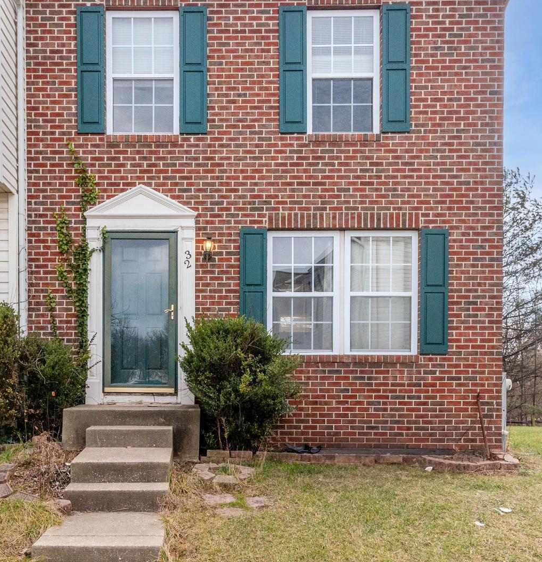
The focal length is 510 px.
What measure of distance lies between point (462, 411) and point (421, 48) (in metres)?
4.23

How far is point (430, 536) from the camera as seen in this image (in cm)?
404

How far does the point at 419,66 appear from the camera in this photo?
584 cm

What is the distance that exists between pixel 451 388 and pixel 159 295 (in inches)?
139

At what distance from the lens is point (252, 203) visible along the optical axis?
594 centimetres

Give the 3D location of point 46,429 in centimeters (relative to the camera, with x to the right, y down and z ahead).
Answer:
(-244, 160, 571)

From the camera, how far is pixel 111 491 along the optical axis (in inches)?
168

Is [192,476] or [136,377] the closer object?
[192,476]

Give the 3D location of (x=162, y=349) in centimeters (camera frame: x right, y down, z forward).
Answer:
(-125, 77, 601)

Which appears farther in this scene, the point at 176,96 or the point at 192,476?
the point at 176,96

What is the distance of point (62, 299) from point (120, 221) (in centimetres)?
112

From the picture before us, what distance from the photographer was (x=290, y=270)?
606cm

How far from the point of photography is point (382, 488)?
4965 millimetres

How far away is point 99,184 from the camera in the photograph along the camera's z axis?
5.89 meters

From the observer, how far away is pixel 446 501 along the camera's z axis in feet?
15.4

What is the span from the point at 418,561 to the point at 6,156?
528cm

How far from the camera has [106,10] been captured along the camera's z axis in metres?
5.78

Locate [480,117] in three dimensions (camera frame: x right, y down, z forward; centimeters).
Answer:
(244, -191, 586)

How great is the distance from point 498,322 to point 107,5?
5.86 meters

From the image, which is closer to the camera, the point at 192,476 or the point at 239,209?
the point at 192,476

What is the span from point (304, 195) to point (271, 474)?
9.84 feet
